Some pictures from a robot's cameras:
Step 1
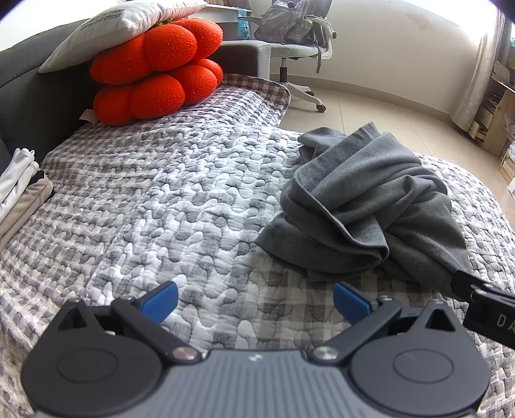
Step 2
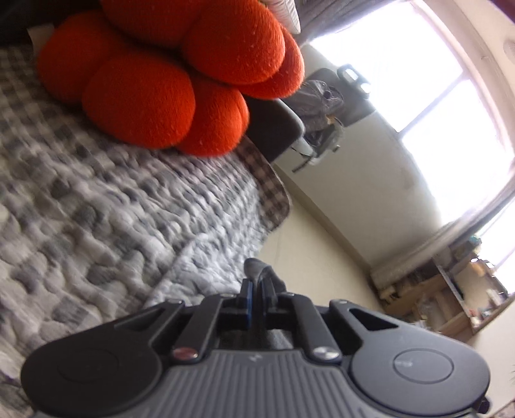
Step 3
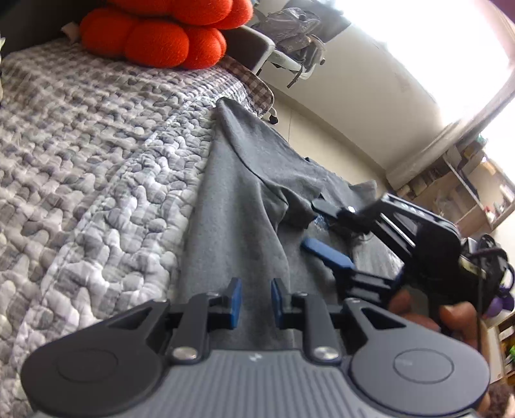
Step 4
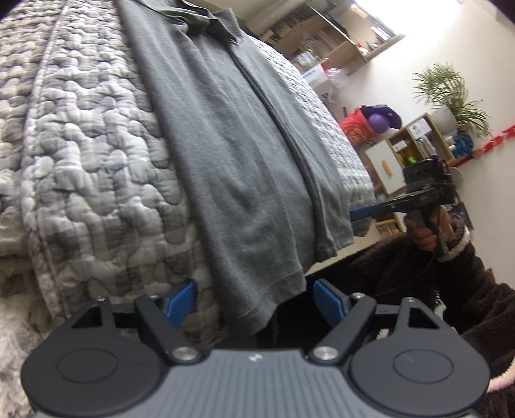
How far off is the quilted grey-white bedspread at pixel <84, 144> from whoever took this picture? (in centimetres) Approximately 10.9 cm.
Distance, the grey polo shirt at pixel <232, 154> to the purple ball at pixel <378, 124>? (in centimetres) About 185.6 cm.
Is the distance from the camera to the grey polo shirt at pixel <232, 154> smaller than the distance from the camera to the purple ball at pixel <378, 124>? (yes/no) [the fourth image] Yes
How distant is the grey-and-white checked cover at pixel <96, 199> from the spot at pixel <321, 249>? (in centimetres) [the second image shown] Best guess: 178.4 cm.
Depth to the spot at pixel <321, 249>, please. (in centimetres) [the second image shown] It's about 180.6 cm away.
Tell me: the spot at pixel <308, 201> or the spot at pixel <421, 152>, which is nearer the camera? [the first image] The spot at pixel <308, 201> is nearer the lens.
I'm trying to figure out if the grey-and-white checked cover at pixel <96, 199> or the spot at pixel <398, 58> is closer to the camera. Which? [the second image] That would be the grey-and-white checked cover at pixel <96, 199>.
